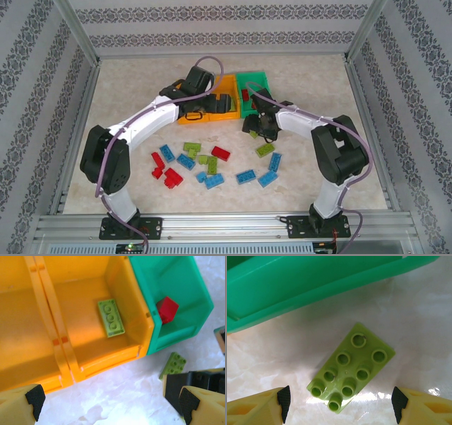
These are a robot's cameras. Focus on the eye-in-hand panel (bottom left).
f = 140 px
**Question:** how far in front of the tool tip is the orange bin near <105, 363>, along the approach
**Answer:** 9.8 centimetres.

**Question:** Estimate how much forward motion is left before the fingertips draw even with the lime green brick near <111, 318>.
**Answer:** 17.2 centimetres.

